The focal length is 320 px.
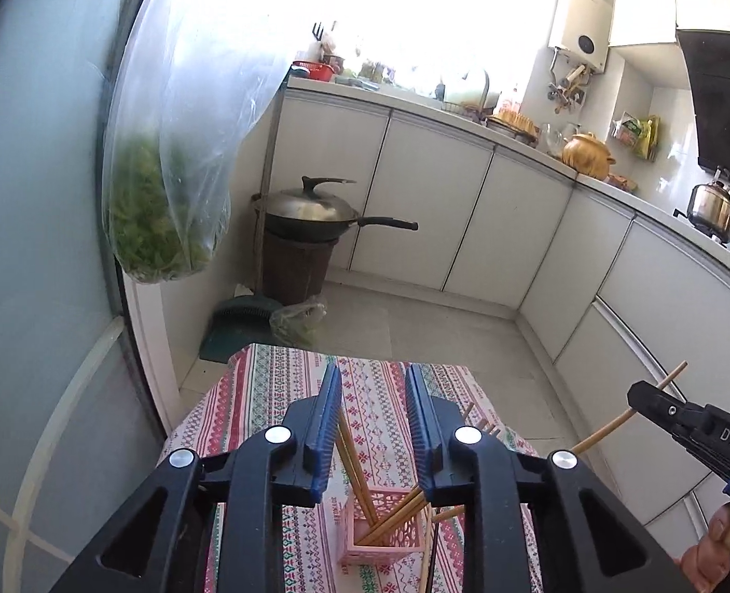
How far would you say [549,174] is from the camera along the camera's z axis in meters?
1.054

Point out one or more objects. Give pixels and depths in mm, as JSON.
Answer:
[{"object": "dustpan", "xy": [236, 326], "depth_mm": 894}, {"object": "dark bin", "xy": [295, 269], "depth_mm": 982}, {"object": "white cabinets", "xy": [428, 192], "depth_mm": 1116}, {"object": "covered wok", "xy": [308, 207], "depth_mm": 879}, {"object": "patterned tablecloth", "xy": [376, 414], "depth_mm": 494}, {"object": "pink lattice holder", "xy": [382, 534], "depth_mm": 273}]

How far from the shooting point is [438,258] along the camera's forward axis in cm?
125.9

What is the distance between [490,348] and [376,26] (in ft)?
5.665

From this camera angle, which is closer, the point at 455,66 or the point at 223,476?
the point at 223,476

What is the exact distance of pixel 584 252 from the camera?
98.1 cm

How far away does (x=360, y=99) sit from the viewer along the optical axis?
36.88 inches

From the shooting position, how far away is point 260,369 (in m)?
0.525

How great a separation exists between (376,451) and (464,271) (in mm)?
1000

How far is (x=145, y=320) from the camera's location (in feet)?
1.052

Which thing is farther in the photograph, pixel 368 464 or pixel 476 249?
pixel 476 249

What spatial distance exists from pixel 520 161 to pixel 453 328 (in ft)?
2.380

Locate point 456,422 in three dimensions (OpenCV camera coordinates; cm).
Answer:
(2.7, 3.7, 8.6)

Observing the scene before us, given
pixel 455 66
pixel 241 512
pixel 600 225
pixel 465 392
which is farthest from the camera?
pixel 455 66

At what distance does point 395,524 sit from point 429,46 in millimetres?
1913

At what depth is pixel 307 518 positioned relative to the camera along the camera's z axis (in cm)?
32.5

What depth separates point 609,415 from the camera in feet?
2.348

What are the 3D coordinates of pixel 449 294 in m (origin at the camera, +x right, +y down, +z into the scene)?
(0.362, -0.008, 1.349)
